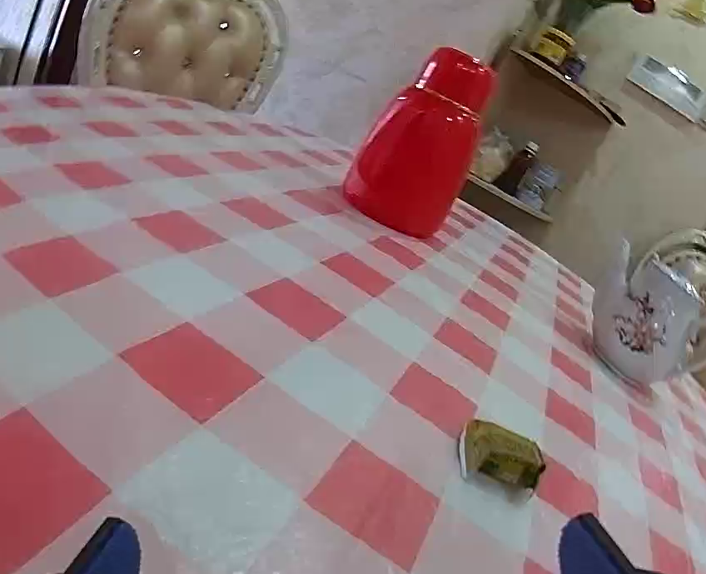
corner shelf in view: true
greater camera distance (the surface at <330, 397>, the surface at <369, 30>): the surface at <369, 30>
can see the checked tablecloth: true
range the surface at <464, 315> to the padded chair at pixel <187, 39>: 101.1cm
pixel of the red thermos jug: <420, 143>
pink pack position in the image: can't see any pink pack
